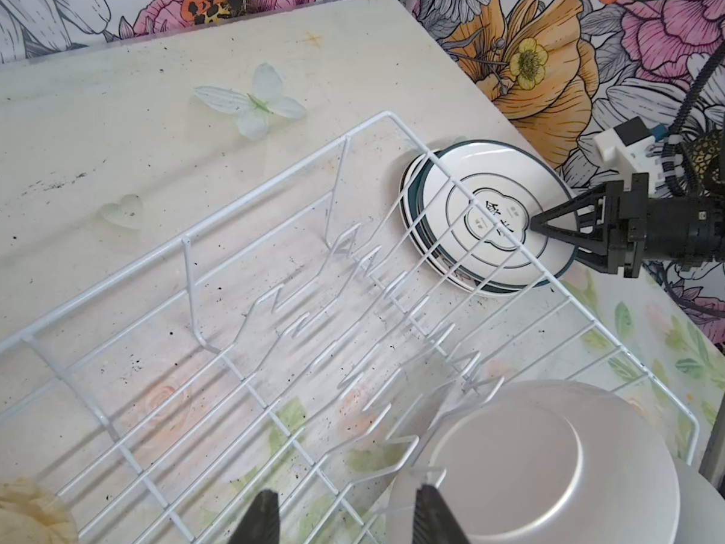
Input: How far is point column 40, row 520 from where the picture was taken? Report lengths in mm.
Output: 191
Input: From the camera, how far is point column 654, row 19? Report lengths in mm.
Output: 506
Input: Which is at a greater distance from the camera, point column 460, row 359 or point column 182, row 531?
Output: point column 460, row 359
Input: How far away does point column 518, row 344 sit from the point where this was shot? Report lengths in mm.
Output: 431
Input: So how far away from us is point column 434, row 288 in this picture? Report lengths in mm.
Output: 404
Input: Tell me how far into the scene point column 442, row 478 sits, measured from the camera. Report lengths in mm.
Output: 249
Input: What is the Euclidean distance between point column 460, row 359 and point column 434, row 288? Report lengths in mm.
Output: 68
